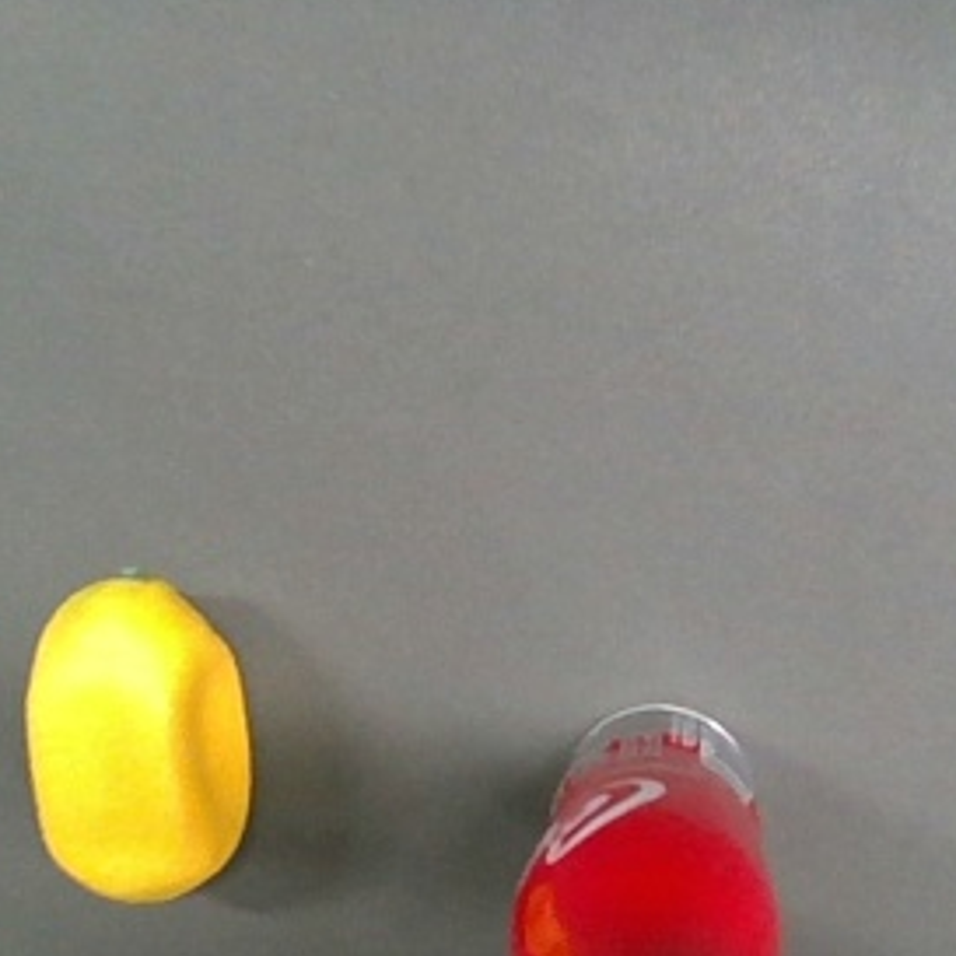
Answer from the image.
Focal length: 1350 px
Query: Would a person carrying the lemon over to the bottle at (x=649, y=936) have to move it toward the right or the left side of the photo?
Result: Right
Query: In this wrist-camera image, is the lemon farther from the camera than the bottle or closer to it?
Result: Farther
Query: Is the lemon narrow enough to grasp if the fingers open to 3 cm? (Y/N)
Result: N
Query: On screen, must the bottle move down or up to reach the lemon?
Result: Up
